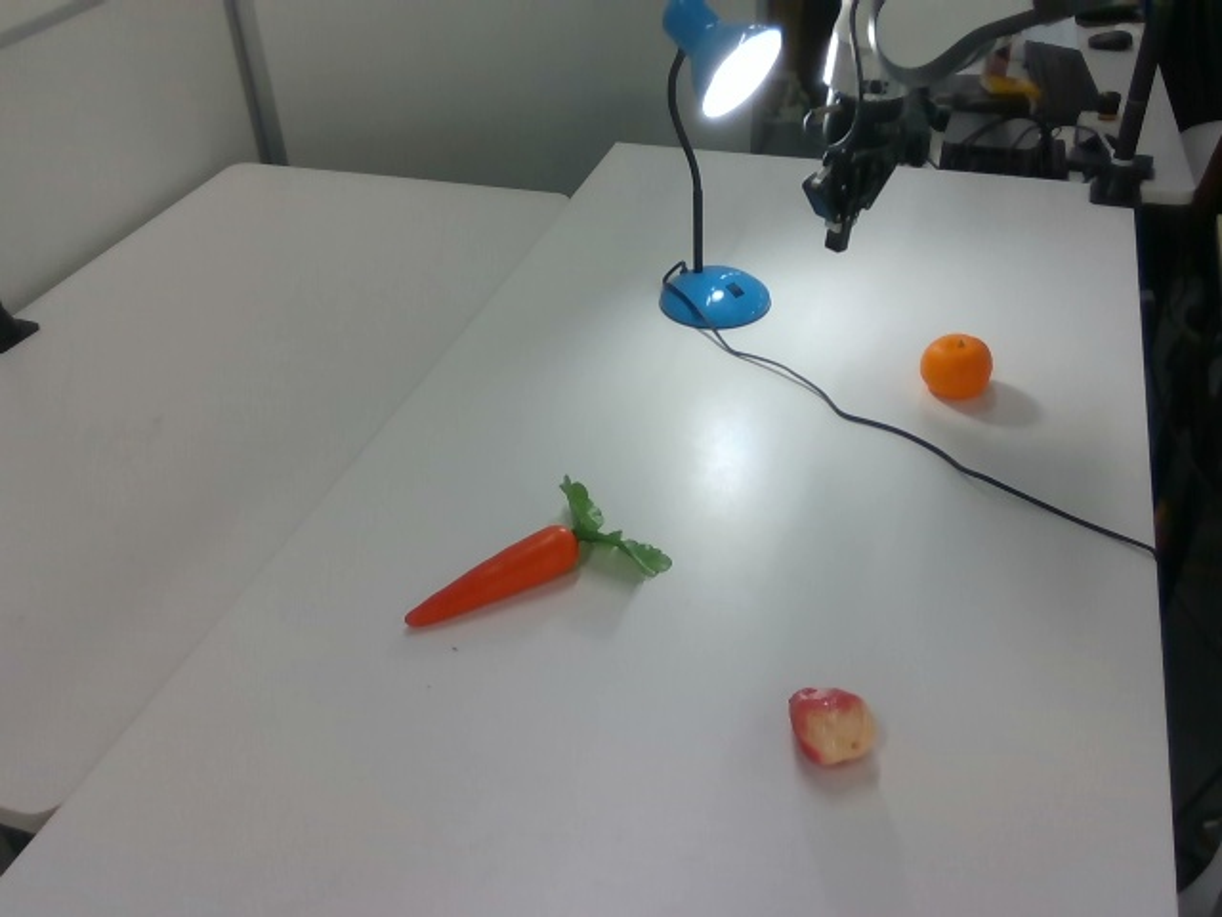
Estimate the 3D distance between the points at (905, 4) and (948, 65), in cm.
6.3
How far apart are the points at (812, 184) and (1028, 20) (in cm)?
30.0
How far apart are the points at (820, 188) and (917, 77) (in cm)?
20.0
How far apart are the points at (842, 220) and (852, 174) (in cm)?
5.7
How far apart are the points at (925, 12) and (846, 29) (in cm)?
15.4
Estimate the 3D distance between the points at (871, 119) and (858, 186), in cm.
9.2
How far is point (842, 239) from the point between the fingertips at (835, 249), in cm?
2.1
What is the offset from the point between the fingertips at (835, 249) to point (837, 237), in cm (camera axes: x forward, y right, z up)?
-2.1, -0.2, 0.9
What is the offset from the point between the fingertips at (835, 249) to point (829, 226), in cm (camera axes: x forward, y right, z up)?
-2.4, -1.1, 2.1
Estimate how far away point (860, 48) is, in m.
1.125
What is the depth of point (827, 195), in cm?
120.8
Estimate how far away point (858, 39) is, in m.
1.114
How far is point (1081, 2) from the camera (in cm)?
92.0
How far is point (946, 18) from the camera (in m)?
0.971
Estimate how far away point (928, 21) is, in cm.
97.7
